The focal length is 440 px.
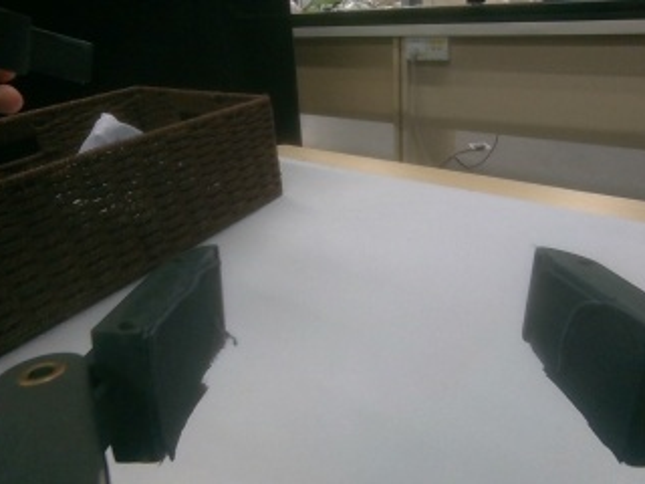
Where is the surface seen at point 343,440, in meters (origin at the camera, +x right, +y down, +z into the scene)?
(0.012, 0.114, 0.250)

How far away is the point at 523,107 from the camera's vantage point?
1.659 meters

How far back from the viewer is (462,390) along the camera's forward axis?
0.891 feet

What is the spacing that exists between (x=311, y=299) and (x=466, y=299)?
126mm

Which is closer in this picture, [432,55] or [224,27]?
[224,27]

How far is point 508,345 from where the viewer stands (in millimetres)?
299

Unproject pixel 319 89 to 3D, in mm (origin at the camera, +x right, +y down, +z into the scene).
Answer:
(-14, -738, 2124)

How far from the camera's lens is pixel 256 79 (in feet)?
3.704

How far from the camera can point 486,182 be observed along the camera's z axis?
22.90 inches

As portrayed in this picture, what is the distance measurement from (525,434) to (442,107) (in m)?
1.778

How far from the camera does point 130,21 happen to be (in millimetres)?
812

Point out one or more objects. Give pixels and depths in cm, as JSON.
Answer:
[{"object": "basket", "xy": [59, 212], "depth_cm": 34.8}, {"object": "cloth", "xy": [109, 128], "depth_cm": 53.2}]

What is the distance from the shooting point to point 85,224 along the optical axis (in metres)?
0.366

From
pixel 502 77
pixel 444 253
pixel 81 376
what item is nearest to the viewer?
pixel 81 376

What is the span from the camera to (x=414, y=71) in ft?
5.996

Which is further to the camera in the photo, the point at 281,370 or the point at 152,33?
the point at 152,33

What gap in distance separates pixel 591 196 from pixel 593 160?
6.594 feet

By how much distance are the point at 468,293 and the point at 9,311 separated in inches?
14.07
